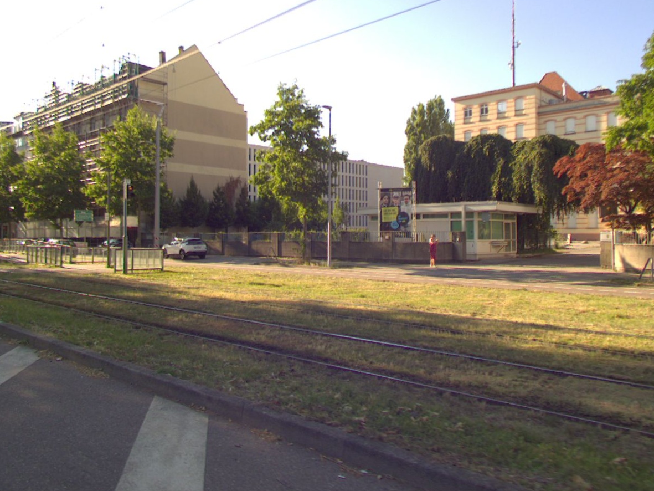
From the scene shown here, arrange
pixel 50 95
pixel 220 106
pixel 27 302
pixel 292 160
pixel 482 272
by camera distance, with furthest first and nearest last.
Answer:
1. pixel 50 95
2. pixel 220 106
3. pixel 292 160
4. pixel 482 272
5. pixel 27 302

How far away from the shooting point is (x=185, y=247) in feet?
126

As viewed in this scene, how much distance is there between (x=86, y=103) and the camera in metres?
61.6

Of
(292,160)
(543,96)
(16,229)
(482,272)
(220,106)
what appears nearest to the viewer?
(482,272)

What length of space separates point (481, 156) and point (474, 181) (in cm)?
178

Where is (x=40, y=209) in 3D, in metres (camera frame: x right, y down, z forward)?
(-28.38, -3.46, 53.53)

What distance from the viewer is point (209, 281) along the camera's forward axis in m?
17.9

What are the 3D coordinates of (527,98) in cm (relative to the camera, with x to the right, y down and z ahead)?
(2782, -1983, 7712)

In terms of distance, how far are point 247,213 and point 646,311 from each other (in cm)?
5102

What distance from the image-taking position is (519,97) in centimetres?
7787

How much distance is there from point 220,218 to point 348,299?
147ft

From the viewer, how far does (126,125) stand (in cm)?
4495

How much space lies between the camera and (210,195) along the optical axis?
59.3m

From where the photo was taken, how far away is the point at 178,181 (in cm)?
5636

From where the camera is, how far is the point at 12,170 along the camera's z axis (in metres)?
53.0

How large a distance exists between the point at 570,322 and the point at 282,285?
29.3 feet

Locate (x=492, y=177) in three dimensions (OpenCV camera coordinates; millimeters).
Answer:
(10764, -4325, 36400)

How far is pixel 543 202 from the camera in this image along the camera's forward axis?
3573 cm

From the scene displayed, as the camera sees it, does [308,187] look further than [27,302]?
Yes

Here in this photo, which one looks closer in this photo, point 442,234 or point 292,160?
point 292,160

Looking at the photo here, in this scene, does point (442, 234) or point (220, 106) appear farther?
point (220, 106)

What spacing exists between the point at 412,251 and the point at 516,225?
9.58 metres

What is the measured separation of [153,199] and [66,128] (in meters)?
28.2
